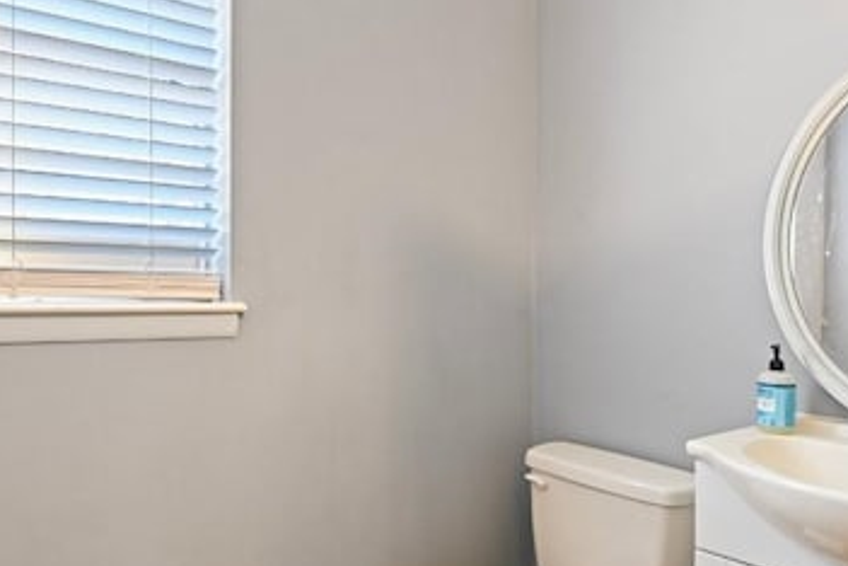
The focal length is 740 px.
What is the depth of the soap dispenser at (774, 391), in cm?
149.4
